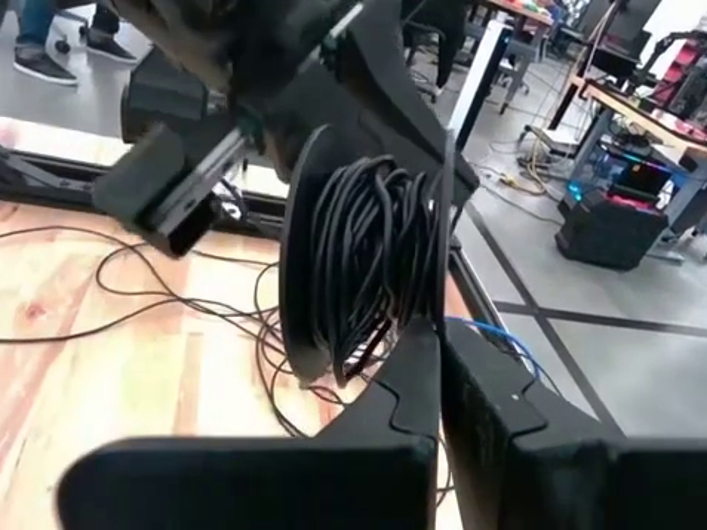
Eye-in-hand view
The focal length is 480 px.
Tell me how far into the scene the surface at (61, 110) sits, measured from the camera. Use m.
2.410 metres
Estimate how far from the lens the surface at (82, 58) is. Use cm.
298.8 centimetres
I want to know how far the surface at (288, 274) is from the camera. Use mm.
114 millimetres
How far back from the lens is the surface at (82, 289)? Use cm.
44.2 centimetres
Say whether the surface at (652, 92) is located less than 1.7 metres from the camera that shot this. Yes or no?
no
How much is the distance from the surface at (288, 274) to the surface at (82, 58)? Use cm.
353.0 centimetres
